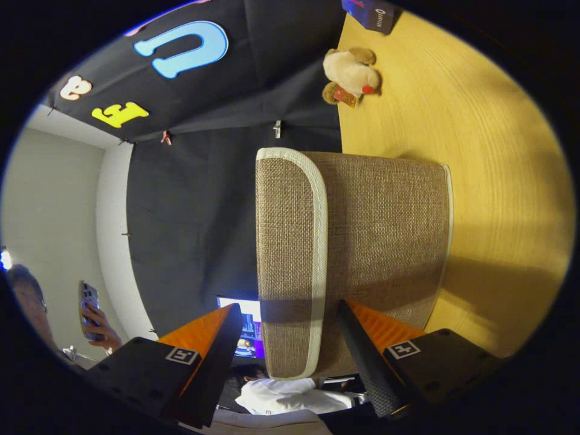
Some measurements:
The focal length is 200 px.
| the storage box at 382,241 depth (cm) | 13.9 |
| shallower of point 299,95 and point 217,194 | point 299,95 |
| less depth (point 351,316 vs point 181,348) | point 181,348 |
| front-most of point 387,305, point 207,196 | point 387,305 |
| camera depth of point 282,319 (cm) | 13.4 |
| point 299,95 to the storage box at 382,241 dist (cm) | 92.6 |
